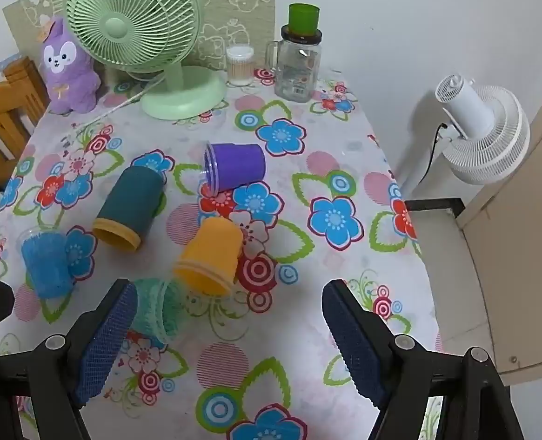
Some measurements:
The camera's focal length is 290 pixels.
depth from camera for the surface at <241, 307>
about 12.8 inches

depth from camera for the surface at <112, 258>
about 13.3 inches

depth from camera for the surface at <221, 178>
about 14.0 inches

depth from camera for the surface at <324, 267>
about 14.1 inches

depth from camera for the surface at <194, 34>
about 12.7 inches

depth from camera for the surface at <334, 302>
about 4.4 inches

